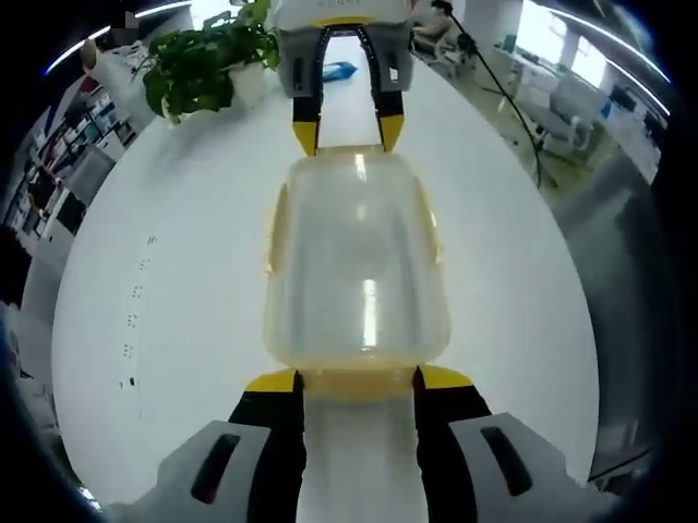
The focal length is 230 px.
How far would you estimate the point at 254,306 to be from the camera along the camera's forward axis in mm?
204

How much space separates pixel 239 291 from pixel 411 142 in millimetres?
311

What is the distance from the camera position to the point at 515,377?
16.1 centimetres

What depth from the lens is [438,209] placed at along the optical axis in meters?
0.250

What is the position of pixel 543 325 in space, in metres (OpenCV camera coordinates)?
(0.202, 0.069, 0.181)

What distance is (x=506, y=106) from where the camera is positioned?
2.162 metres

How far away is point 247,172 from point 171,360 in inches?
10.61

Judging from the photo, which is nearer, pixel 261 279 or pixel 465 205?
pixel 261 279

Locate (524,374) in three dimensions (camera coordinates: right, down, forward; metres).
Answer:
(0.164, 0.110, 0.161)

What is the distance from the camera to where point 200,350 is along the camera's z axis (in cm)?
18.2

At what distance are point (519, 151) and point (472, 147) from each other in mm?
2109

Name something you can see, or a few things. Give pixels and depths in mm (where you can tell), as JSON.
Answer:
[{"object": "box", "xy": [357, 267]}, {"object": "bench", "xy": [164, 272], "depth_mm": 223}]

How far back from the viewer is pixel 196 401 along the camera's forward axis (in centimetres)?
15.6

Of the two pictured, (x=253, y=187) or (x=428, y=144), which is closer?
(x=253, y=187)

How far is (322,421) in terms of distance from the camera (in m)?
0.154

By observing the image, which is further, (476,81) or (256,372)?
(476,81)

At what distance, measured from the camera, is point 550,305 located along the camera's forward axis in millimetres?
190

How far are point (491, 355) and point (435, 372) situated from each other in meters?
0.124
